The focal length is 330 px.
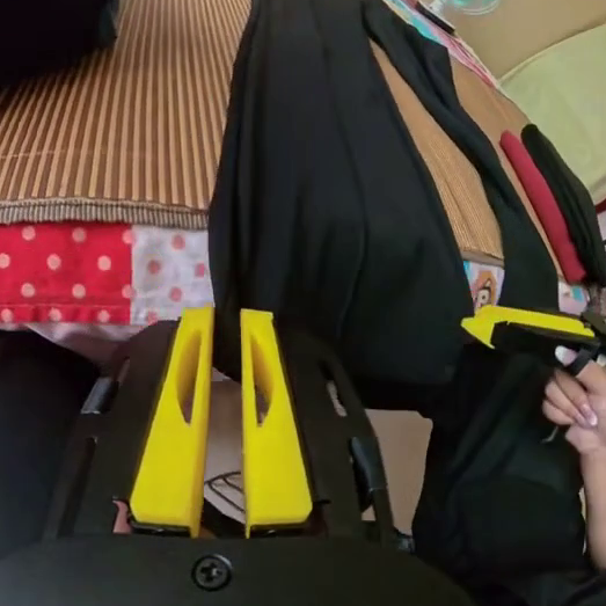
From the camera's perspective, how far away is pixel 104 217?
0.487 feet

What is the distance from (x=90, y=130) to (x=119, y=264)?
0.312 feet

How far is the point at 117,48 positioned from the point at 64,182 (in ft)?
0.55

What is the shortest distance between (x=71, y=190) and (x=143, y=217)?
0.145 ft

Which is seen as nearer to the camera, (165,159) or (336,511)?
(336,511)

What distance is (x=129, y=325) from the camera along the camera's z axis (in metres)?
0.17

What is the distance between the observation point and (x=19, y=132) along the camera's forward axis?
13.8 centimetres

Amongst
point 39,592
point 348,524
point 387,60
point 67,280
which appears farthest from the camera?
point 387,60

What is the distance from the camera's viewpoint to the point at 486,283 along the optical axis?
1.173 ft

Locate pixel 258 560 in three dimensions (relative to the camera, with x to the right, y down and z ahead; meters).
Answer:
(-0.005, 0.043, 0.045)

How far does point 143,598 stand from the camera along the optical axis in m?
0.04

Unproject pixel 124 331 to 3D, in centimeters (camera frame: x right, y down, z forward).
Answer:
(-10.9, 1.7, 18.2)

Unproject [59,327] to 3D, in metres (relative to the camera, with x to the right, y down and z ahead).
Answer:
(-0.137, 0.013, 0.152)

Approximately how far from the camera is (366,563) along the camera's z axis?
0.05 metres

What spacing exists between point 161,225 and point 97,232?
3.6 cm

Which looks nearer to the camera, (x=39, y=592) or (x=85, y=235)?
(x=39, y=592)

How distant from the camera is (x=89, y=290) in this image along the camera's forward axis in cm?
15.3

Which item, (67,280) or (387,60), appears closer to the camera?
(67,280)

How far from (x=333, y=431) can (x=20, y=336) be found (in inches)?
7.32

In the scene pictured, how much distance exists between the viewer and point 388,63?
0.47 m

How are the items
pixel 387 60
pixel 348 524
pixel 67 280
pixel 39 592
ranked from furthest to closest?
pixel 387 60 → pixel 67 280 → pixel 348 524 → pixel 39 592

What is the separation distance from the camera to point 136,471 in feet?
0.20

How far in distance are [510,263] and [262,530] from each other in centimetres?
42.2
